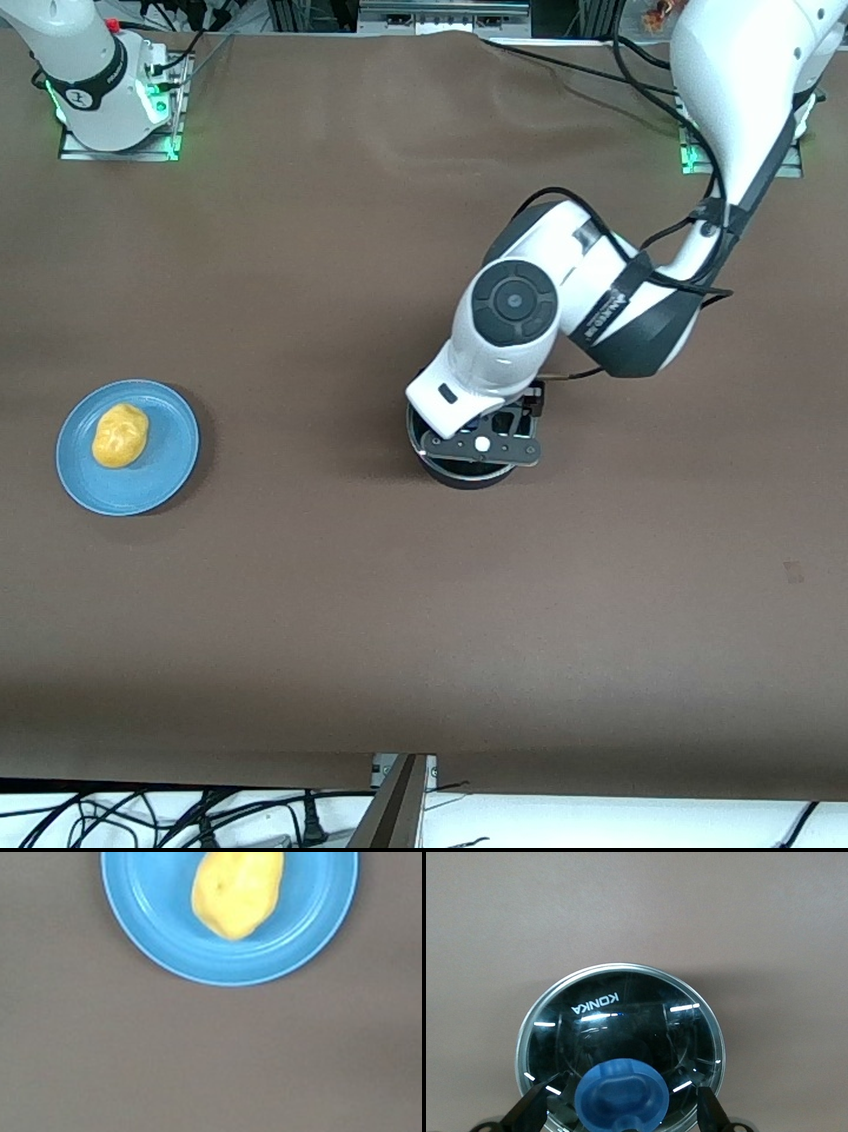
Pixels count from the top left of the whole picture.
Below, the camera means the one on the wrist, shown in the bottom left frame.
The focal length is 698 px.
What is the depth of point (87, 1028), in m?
0.592
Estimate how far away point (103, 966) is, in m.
0.581
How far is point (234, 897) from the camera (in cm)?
51.6
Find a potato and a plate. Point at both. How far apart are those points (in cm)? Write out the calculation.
Potato: at (235, 879), depth ~ 51.5 cm
Plate: at (146, 854), depth ~ 55.2 cm
Gap across the image ~ 7.7 cm
Depth gap = 55.2 - 51.5 = 3.7 cm
Distance = sqrt(gap across the image**2 + depth gap**2) = sqrt(7.7**2 + 3.7**2) = 8.5 cm
